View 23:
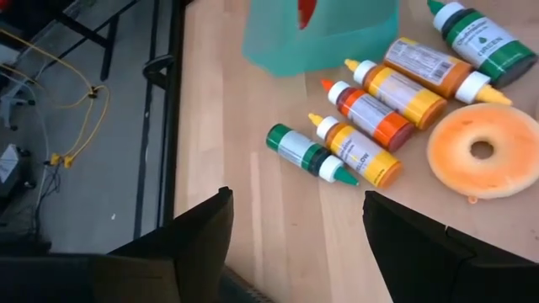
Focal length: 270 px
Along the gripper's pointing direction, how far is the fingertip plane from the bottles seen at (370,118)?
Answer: 7.1 inches
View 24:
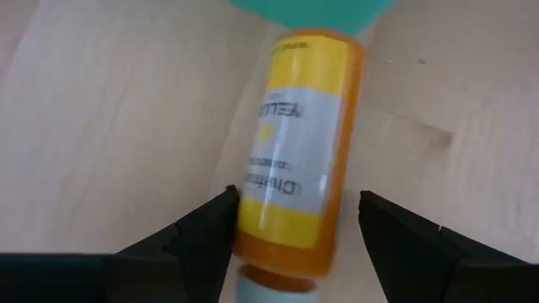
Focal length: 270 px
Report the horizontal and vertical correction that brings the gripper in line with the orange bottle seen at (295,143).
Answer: 0.1 inches left, 1.2 inches up
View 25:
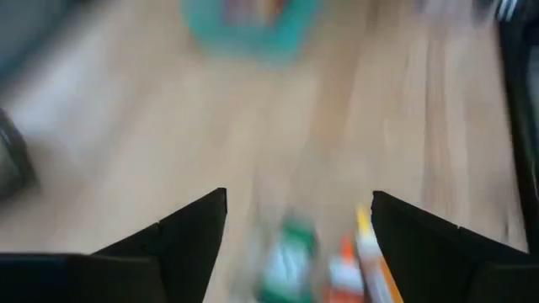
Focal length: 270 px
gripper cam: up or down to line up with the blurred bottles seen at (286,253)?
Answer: down
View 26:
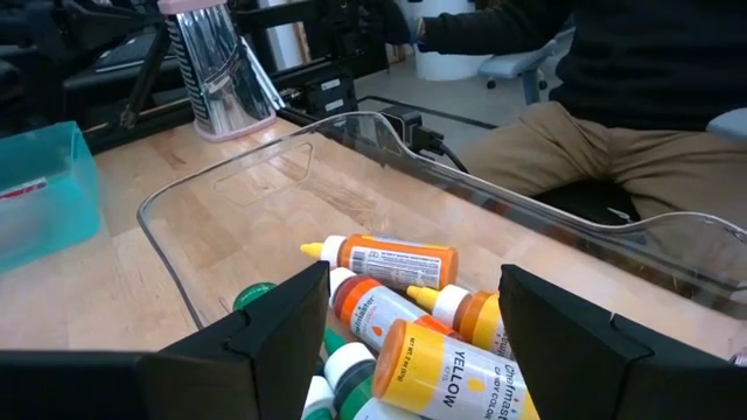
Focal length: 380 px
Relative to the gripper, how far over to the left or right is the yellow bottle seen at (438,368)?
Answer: 0.8 inches right
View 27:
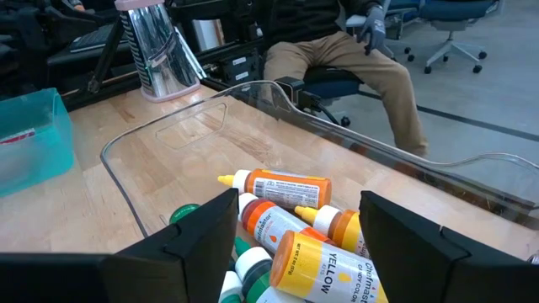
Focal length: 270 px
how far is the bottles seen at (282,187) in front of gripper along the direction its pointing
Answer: 5.7 inches
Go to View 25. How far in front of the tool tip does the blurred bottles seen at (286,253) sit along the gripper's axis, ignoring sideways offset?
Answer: 4.8 inches
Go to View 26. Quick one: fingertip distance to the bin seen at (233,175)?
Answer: 17.0 inches
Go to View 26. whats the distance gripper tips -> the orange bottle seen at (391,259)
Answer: 6.3 inches
